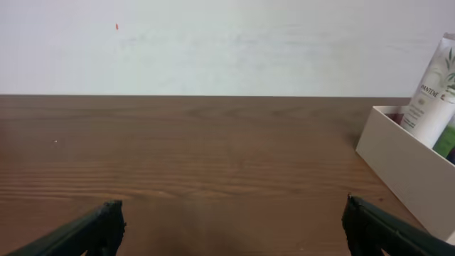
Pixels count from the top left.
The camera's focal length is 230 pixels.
How far is the white bottle located at x=430, y=111 from my fingertips? Roughly is fine. -> 13 in.
